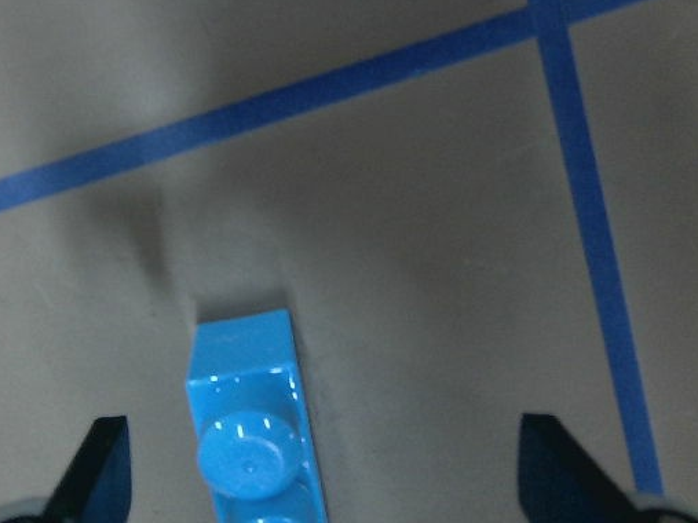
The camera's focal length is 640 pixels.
left or right of the jaws: the blue block
Tell me briefly.
=> Hmm, left.
vertical offset of the blue block from the tool axis in the tool frame? Tell me briefly.
=> About 1.5 cm down.
How far must the jaws travel forward to reach the level of the blue block? Tell me briefly.
=> 0.7 cm along the approach axis.
